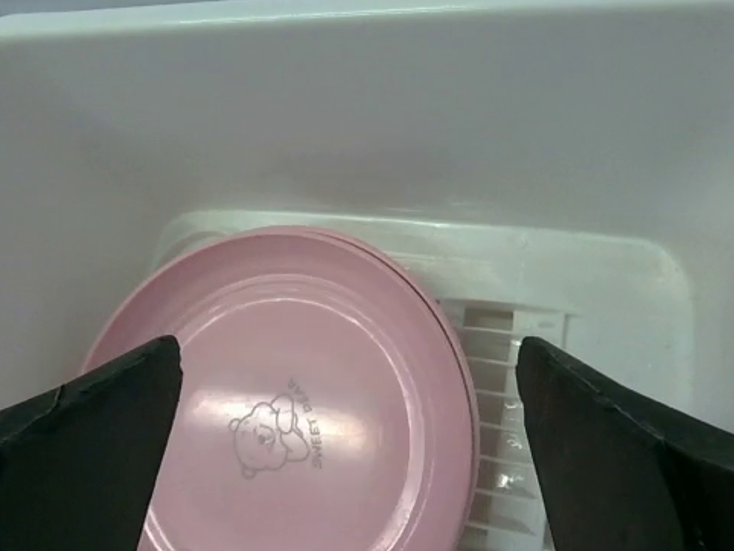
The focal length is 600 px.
Input: Under 100 mm from the camera, the pink plate seen at column 294, row 478? Yes or no?
Output: no
Input: ok so the point at column 475, row 293 and the plastic bin seen at column 325, row 113, which one is further away from the camera in this shot
Output: point at column 475, row 293
Input: distance from camera to the point at column 430, row 329 in millimeters? Just the number.
Output: 259
Input: How far does the camera sit from the point at column 11, row 66 in millimeters? Just the number.
Output: 251
Input: Which of these is closer to the viewer: the point at column 561, row 367 or the point at column 389, row 90?
Output: point at column 561, row 367
Input: Distance of the plastic bin seen at column 325, row 113 relative to the pink plate seen at column 294, row 478 in millimeters? Just the number.
Output: 160
Input: Tell me if the point at column 570, row 283 is nearer to the camera than 620 mm. Yes or no?
Output: yes
Input: Is the point at column 533, row 506 at less than 180 mm from the camera? Yes or no?
Output: no
